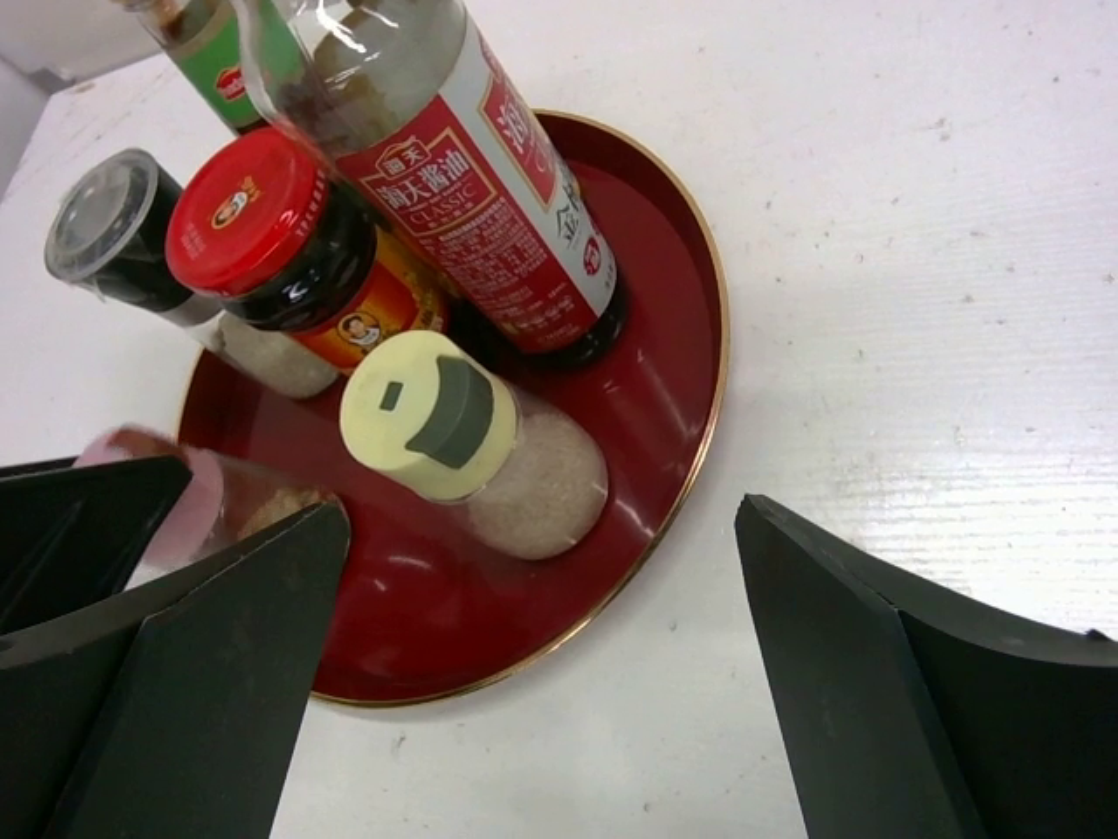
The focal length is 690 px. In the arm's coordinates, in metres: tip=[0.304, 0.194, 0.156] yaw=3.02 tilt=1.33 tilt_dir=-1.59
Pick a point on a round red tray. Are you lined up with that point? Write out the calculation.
Round red tray: pixel (441, 616)
Spot straight below the gripper: (692, 614)
Error right in the image ≈ -0.109 m
Error up in the image ≈ 0.006 m
Image right, in the arm's axes = (cos(yaw), sin(yaw)) = (cos(3.02), sin(3.02)) = (-0.993, 0.121)
Image up, in the arm's axes = (-sin(yaw), cos(yaw)) = (-0.121, -0.993)
Move = error right × image right + error up × image up = -0.109 × (-0.993, 0.121) + 0.006 × (-0.121, -0.993) = (0.108, -0.019) m
Goal = tip + move = (0.304, 0.194) + (0.108, -0.019) = (0.412, 0.175) m
Distance to move = √(0.108² + (-0.019)²) = 0.110 m
Lined up (within 0.02 m)? 0.110 ≥ 0.02, so no
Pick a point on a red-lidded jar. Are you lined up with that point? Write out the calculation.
Red-lidded jar: pixel (266, 236)
Spot straight below the gripper: (692, 614)
Error right in the image ≈ -0.093 m
Error up in the image ≈ 0.102 m
Image right, in the arm's axes = (cos(yaw), sin(yaw)) = (cos(3.02), sin(3.02)) = (-0.993, 0.121)
Image up, in the arm's axes = (-sin(yaw), cos(yaw)) = (-0.121, -0.993)
Move = error right × image right + error up × image up = -0.093 × (-0.993, 0.121) + 0.102 × (-0.121, -0.993) = (0.080, -0.113) m
Goal = tip + move = (0.304, 0.194) + (0.080, -0.113) = (0.384, 0.081) m
Distance to move = √(0.080² + (-0.113)²) = 0.138 m
Lined up (within 0.02 m)? 0.138 ≥ 0.02, so no
